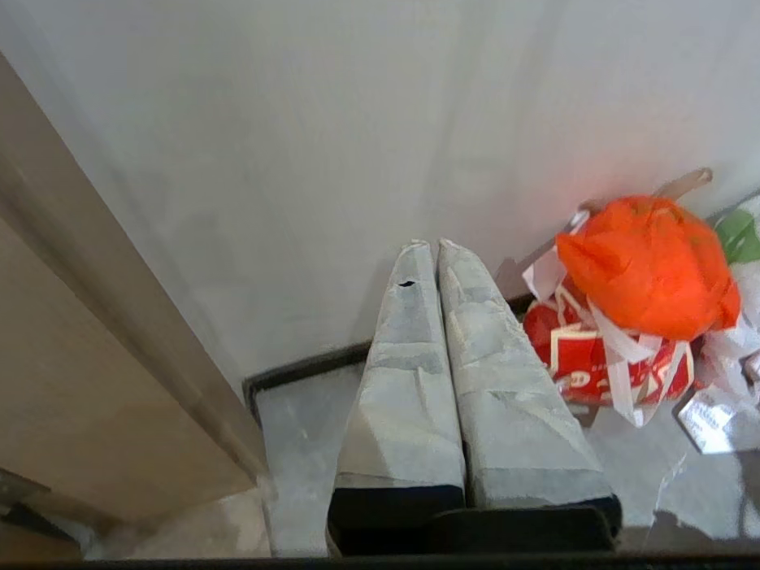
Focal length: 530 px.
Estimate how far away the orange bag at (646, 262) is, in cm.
66.0
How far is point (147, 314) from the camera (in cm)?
44.2
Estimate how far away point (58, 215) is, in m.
0.33
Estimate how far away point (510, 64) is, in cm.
51.2
